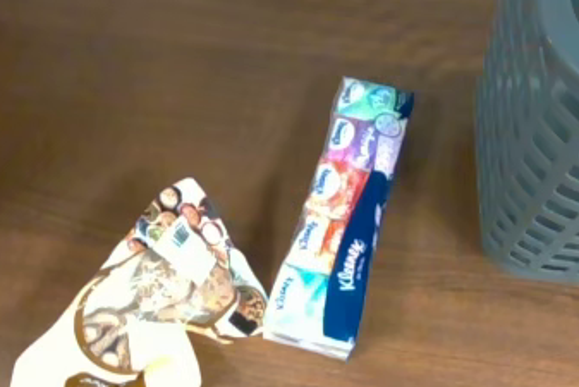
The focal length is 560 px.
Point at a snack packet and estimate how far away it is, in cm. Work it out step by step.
Pixel: (105, 372)
Edges: (85, 286), (199, 384)
Span in pixels = sqrt((199 - 85)**2 + (384 - 286)**2) = 150 px
Real span ~ 11.7 cm
Distance from the camera = focal length * real span / span in pixels = 560 * 11.7 / 150 = 43.7 cm
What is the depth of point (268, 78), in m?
0.625
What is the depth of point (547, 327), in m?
0.485
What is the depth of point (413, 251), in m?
0.522
